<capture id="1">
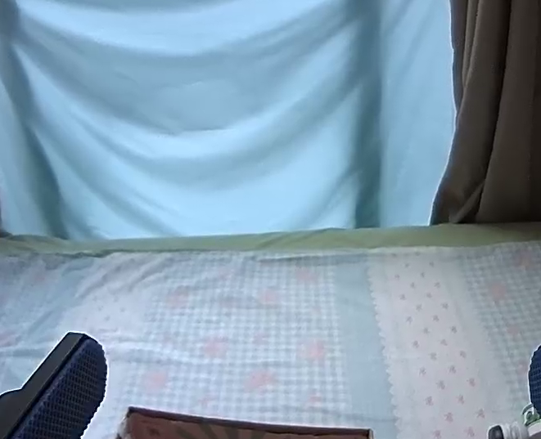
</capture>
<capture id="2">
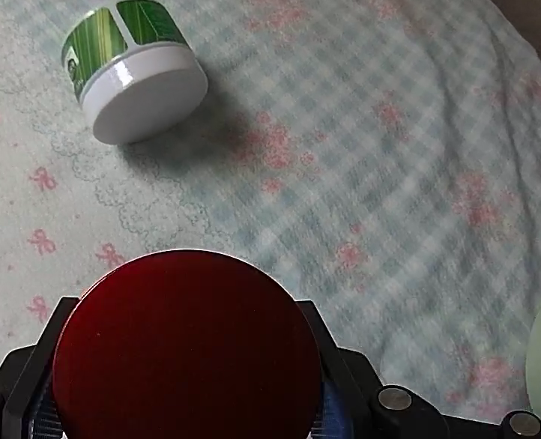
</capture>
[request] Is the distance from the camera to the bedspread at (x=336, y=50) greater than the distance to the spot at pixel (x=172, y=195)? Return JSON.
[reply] {"estimate": true}
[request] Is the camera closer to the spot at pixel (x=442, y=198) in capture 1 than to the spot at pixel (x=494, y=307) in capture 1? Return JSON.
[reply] {"estimate": false}
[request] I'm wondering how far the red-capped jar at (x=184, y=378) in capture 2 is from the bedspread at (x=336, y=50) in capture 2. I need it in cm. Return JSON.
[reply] {"estimate_cm": 27.6}
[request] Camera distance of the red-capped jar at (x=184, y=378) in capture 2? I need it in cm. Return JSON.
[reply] {"estimate_cm": 8.2}
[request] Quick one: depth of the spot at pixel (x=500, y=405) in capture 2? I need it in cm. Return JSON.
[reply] {"estimate_cm": 24.5}
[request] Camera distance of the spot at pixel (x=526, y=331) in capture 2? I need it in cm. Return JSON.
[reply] {"estimate_cm": 26.5}
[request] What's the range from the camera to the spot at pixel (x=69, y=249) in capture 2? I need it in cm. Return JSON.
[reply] {"estimate_cm": 23.5}
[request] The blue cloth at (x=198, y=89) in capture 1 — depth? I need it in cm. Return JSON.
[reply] {"estimate_cm": 120.6}
